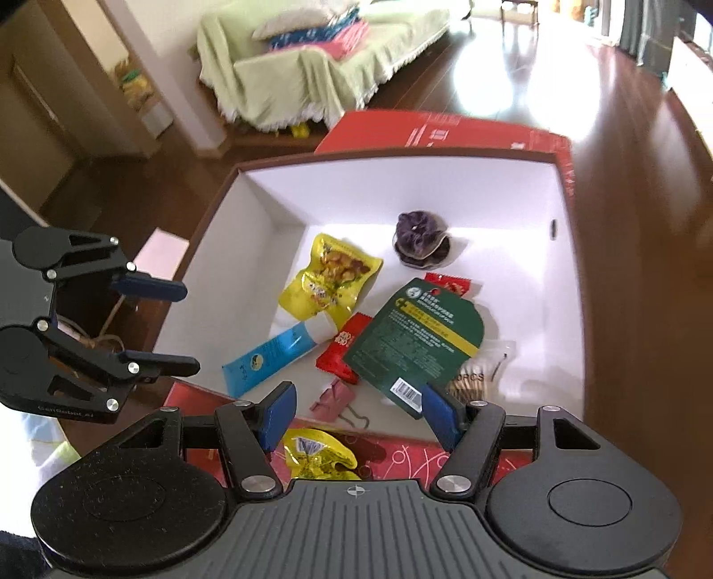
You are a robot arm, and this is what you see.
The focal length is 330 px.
The spot at (395, 426) is how far from the camera, in cm? Round it. Don't use digits.
twenty-eight centimetres

Which object, the spot at (588, 213) or the spot at (517, 330), has more distance to the camera?
the spot at (588, 213)

What distance is the spot at (264, 99) from the camera at, in cm? Round it. Don't use digits.
one hundred thirty-four centimetres

